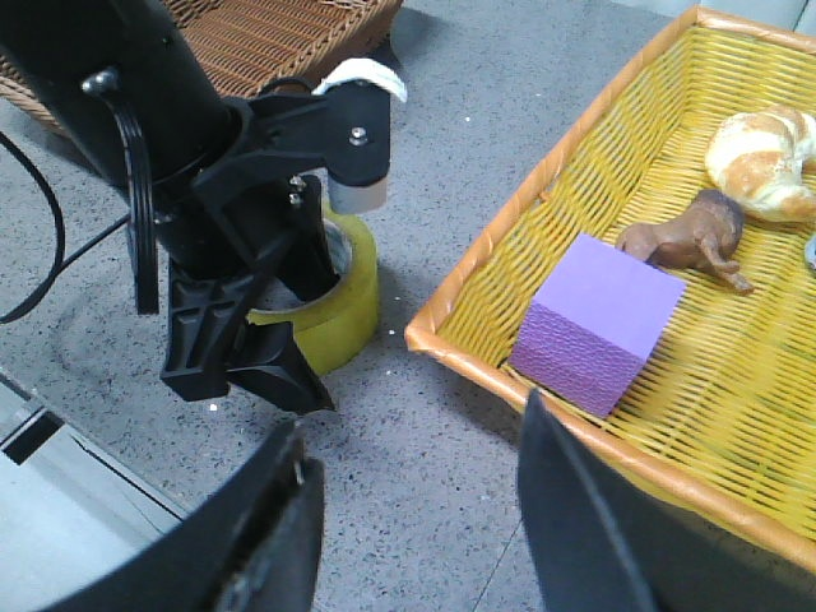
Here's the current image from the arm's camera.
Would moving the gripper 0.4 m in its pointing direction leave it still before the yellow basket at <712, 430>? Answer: nope
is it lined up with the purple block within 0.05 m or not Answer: nope
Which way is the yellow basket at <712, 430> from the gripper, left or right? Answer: right
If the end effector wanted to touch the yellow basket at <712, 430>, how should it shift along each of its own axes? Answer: right by 0.160 m, down by 0.117 m, forward by 0.193 m
